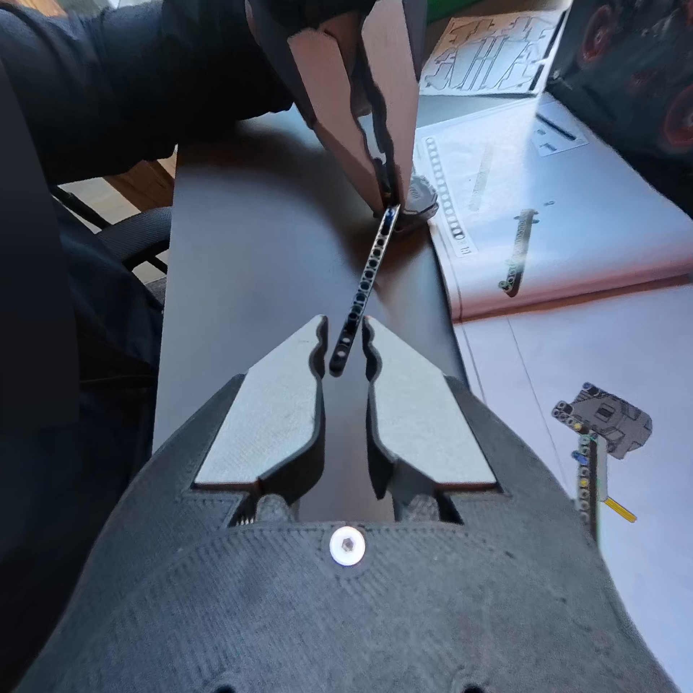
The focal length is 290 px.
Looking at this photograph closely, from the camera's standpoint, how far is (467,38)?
0.287 meters

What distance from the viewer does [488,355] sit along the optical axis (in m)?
0.173

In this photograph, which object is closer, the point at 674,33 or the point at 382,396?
the point at 382,396

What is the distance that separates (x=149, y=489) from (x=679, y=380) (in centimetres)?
22.7

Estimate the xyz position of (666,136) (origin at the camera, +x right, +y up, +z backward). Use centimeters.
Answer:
(18.9, 12.4, -17.1)

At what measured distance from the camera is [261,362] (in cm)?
10.1

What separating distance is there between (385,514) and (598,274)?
177 millimetres

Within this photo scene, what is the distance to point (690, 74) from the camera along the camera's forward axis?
152 millimetres

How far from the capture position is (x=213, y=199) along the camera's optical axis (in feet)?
0.967

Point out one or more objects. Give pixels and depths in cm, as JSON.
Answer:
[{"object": "black beam", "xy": [369, 275], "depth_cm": 16.5}]

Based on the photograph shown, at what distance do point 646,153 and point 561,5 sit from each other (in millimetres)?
213

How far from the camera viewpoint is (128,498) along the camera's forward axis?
60mm

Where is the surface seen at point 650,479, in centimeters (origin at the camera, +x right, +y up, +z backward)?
(14.3, -6.2, -13.6)

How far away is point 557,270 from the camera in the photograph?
0.166m

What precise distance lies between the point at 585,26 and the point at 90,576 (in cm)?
35.3

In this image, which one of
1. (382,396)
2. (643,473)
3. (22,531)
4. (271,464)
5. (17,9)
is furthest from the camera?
(17,9)

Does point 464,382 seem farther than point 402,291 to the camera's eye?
No

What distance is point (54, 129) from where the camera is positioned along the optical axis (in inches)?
10.46
